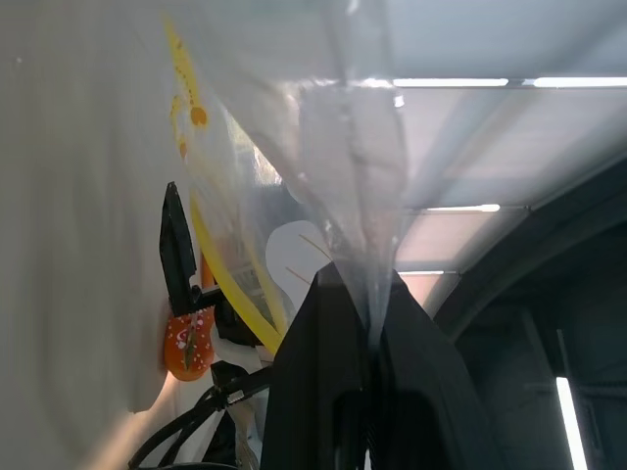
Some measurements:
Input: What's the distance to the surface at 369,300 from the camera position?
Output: 73 mm
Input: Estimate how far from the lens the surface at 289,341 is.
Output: 68 mm
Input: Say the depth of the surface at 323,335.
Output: 66 mm
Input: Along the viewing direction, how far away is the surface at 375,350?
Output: 68 mm
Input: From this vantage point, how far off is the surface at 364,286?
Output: 75 mm
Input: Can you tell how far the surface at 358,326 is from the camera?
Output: 68 mm
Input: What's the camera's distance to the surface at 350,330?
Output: 66 mm
